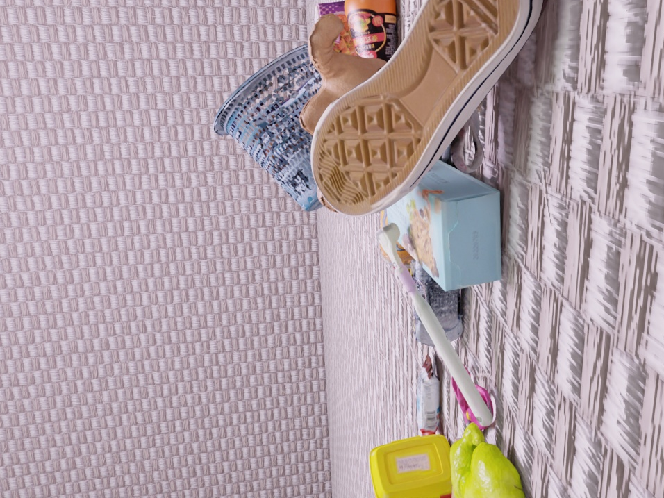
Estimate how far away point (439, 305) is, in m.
0.595
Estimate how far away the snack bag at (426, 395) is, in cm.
73.9
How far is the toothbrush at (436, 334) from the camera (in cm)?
54.3
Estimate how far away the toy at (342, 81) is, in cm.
71.3
